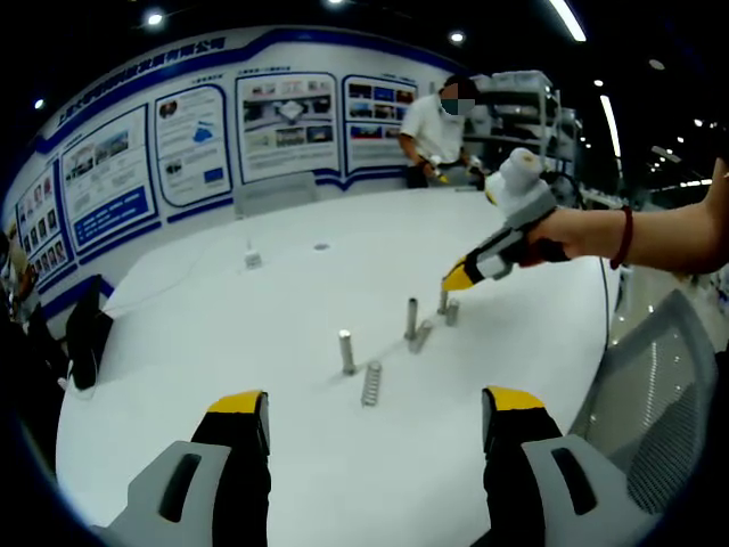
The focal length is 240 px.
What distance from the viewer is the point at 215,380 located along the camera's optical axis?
240 mm

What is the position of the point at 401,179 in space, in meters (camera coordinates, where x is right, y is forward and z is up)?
(0.365, 2.666, 1.176)

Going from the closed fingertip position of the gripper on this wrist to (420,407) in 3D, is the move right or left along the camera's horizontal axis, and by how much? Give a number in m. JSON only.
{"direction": "right", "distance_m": 0.047}

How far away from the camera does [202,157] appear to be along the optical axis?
1.491 m

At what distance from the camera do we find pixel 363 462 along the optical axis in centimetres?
16.8

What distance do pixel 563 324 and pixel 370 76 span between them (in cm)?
270.7

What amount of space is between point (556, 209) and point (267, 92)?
2.318 meters

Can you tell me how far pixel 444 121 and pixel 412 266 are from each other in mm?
1390

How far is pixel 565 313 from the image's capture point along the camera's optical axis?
316 mm

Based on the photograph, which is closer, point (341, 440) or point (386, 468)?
point (386, 468)

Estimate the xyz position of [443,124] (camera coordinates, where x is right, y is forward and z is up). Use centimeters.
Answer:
(49.1, 133.1, 103.7)

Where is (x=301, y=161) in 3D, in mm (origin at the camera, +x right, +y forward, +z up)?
(-647, 2001, 1101)

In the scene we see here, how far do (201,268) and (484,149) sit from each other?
3470 mm

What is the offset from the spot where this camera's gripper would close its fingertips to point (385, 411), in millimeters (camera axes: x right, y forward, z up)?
(11, 99, -74)

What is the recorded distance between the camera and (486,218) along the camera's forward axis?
81.9 centimetres

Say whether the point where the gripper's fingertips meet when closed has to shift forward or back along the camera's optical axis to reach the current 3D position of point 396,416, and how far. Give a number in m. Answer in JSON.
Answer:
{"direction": "forward", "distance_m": 0.094}

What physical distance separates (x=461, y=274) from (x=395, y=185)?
263.0 centimetres

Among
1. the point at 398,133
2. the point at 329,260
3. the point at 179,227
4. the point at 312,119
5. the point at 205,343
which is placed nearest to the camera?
the point at 205,343

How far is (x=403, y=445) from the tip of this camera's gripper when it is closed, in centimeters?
11.7

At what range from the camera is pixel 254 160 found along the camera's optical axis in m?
1.767

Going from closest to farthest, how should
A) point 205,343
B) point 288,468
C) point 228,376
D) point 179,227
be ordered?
point 288,468 < point 228,376 < point 205,343 < point 179,227

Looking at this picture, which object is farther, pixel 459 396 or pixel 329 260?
pixel 329 260

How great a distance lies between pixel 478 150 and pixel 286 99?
2539mm

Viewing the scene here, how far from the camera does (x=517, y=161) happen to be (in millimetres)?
186

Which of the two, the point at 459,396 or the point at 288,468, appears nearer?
the point at 288,468

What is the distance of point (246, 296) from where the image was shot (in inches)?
16.06

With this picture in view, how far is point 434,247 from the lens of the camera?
56.7 cm
